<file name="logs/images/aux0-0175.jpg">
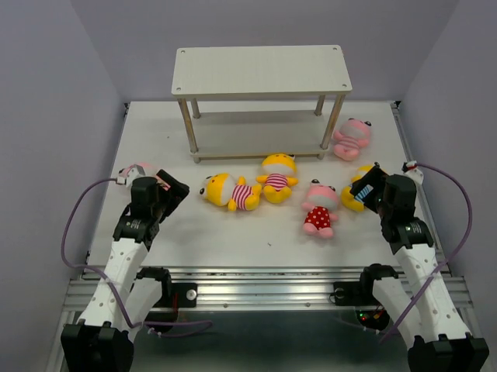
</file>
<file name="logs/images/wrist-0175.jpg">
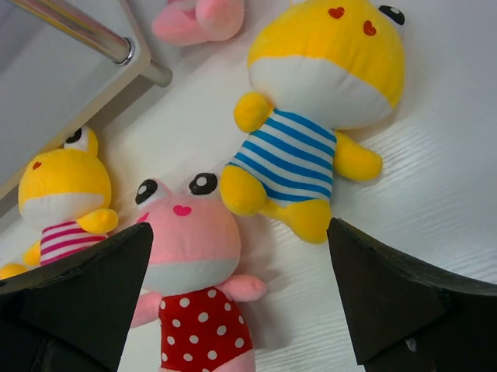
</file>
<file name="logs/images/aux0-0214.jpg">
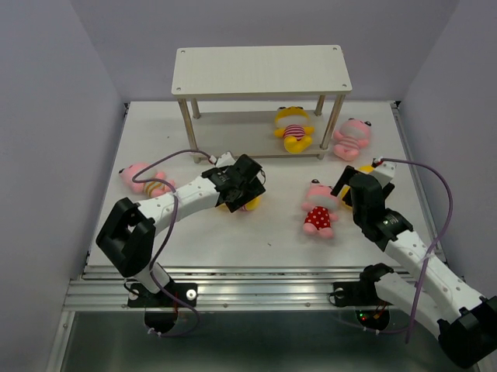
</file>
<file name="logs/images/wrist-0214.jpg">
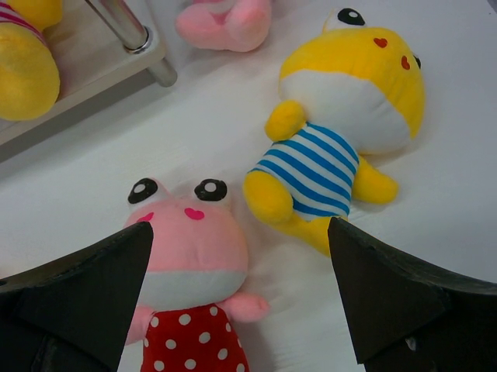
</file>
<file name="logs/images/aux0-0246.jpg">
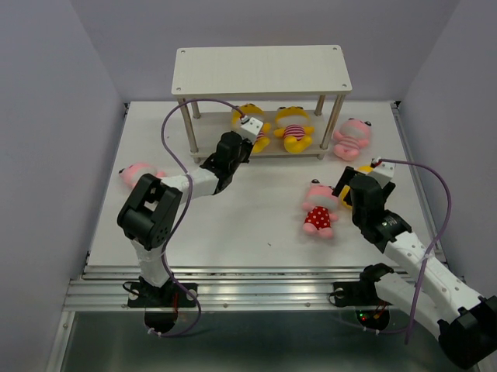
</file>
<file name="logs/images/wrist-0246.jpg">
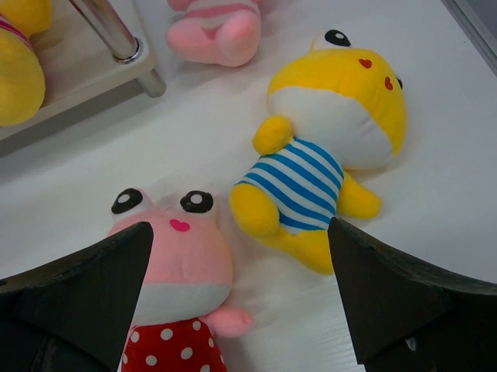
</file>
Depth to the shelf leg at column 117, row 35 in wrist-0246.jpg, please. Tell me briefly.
About 256 mm from the camera.
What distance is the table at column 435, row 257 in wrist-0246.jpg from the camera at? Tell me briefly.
Maybe 264 mm.
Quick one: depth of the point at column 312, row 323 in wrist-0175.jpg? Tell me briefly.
277 mm from the camera.
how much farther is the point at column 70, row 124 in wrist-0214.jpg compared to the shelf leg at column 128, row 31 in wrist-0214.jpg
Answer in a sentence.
The gap is 99 mm.
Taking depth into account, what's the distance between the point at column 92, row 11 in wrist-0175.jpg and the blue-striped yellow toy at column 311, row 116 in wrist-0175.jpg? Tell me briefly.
Best guess: 277 mm.
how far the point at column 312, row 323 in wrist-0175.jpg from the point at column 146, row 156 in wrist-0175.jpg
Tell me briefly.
Looks like 259 mm.
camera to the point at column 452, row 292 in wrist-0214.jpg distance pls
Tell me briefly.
Roughly 62 mm from the viewpoint.
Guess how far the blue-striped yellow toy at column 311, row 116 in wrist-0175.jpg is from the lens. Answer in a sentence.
The depth is 227 mm.
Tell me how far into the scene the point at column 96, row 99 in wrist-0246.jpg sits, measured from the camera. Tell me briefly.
Somewhere near 355 mm.
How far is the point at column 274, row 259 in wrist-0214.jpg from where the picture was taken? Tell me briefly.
About 283 mm from the camera.
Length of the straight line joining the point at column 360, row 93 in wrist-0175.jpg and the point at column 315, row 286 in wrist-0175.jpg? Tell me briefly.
169 mm or so.
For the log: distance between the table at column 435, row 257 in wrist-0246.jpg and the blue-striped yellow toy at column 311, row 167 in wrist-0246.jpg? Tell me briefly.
Somewhere around 143 mm.
